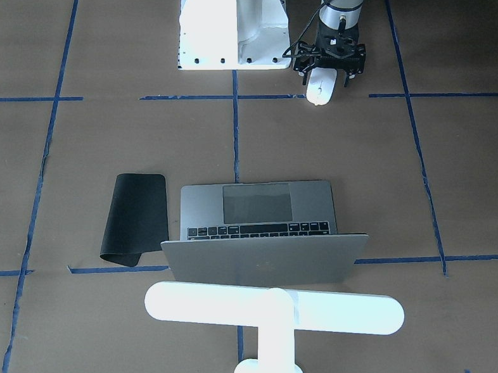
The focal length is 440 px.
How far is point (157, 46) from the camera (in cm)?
105.4
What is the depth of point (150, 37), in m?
1.064
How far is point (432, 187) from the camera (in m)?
0.924
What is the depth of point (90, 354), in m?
0.758
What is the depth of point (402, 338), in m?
0.789
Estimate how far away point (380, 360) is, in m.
0.777
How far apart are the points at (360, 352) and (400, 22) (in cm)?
83.2
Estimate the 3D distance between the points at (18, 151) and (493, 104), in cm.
106.0
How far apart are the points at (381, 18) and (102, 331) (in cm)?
98.4
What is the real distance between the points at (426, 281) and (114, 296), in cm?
59.0
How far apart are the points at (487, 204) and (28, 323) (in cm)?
91.9
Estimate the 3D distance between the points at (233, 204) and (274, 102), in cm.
27.9
